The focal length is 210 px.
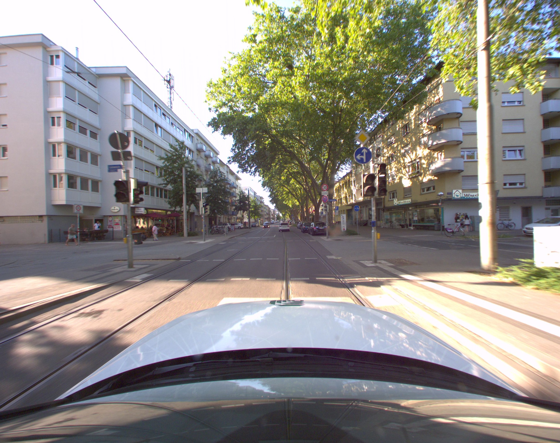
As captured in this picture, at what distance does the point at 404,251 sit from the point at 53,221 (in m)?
27.8

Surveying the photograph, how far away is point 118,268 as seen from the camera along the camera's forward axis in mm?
7437

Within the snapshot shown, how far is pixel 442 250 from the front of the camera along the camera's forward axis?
9.75 meters

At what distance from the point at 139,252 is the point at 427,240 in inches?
696

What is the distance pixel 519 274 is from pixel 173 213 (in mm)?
31824

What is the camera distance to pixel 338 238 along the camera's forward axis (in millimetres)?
17600

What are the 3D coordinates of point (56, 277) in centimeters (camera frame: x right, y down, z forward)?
(-663, 165, 612)

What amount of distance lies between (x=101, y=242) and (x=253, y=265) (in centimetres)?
1962

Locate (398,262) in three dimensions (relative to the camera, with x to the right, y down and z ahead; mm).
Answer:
(3919, 1425, 7153)

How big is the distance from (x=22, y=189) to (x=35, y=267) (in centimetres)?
1674

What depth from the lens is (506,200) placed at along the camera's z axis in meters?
20.8

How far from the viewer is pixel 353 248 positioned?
11.2 m

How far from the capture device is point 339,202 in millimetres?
60453

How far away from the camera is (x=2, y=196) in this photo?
18.1 meters

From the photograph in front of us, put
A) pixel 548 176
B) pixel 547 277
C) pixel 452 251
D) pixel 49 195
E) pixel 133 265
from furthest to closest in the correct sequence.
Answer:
pixel 548 176, pixel 49 195, pixel 452 251, pixel 133 265, pixel 547 277

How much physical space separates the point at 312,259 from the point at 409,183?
80.4 feet

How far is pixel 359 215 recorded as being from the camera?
45239 millimetres

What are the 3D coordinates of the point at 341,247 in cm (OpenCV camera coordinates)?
(329, 151, 1196)

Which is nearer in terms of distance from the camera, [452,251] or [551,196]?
[452,251]

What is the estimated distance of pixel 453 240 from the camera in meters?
13.6

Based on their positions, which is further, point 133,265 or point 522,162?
point 522,162

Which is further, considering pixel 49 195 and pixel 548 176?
pixel 548 176

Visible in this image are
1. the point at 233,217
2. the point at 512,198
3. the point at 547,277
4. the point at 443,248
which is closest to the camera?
the point at 547,277
